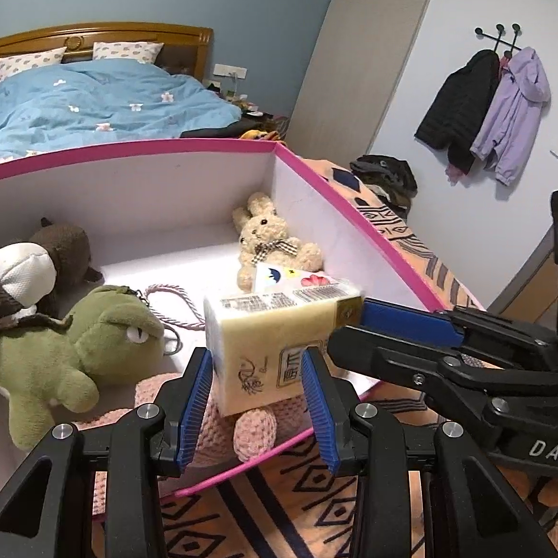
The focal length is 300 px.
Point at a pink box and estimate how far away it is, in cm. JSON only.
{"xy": [154, 205], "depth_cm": 26.2}
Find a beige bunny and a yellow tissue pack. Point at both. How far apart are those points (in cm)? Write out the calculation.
Beige bunny: pixel (266, 239), depth ≈ 27.2 cm
Yellow tissue pack: pixel (258, 335), depth ≈ 11.0 cm
Offset in the image plane ≈ 5.9 cm
Depth offset = 27.2 - 11.0 = 16.2 cm
Distance = √(offset in the image plane² + depth offset²) = √(5.9² + 16.2²) = 17.2 cm
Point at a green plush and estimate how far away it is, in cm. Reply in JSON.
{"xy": [42, 363], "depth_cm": 11.6}
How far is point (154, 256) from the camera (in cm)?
26.8
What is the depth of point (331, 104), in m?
1.770
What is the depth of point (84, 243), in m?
0.211
